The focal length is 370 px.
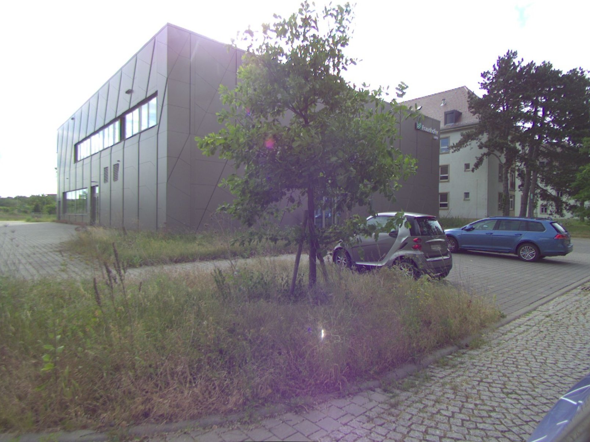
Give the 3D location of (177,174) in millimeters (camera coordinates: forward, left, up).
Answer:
(17655, 5757, 2215)

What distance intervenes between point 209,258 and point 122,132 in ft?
55.4

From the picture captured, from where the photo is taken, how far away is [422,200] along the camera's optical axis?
33.6 m

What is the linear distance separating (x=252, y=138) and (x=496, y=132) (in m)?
40.2

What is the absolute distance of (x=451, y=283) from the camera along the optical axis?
845 centimetres

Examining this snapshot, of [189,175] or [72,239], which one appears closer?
[72,239]

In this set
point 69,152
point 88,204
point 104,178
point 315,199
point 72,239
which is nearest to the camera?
point 315,199

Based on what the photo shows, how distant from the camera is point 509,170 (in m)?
48.0

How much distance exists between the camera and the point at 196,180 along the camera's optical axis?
18.4 meters

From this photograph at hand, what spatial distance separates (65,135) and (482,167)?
45.6m

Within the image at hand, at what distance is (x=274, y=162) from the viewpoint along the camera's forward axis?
5385 mm

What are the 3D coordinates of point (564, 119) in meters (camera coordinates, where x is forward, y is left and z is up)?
(38.23, -27.08, 9.93)

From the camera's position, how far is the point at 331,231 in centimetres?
667

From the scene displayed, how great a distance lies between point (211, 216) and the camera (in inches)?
239

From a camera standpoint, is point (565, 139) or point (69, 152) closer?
point (69, 152)

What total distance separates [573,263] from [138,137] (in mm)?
20275

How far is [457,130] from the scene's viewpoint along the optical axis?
4652 cm

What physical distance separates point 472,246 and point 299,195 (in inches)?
387

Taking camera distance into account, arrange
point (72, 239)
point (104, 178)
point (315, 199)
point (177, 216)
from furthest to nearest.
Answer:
point (104, 178)
point (177, 216)
point (72, 239)
point (315, 199)

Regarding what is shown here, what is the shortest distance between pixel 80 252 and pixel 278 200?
7707 millimetres

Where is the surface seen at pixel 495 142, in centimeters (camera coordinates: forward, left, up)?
(3628, -1930, 729)

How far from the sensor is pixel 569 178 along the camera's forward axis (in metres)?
35.2
